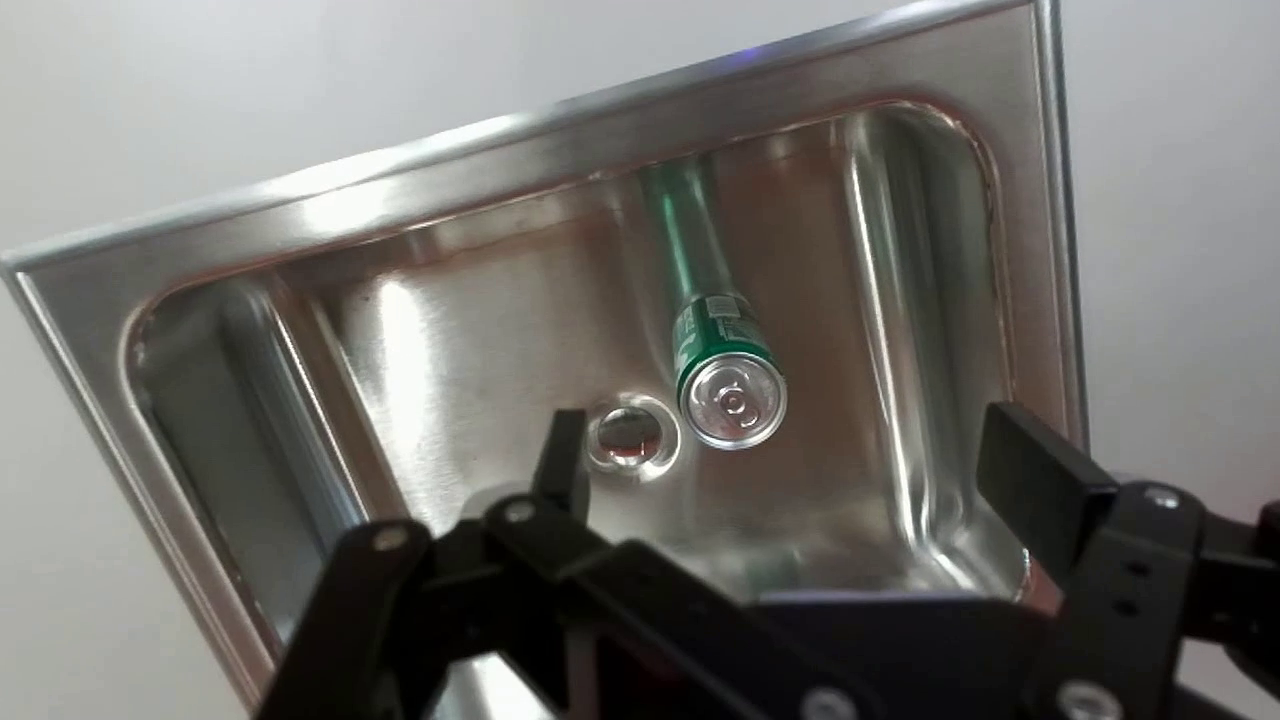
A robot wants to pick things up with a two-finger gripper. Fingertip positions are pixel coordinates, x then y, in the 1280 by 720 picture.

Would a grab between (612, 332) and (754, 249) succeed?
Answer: No

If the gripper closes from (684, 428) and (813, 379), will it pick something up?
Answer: Yes

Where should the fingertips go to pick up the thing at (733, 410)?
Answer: [[660, 371], [803, 378]]

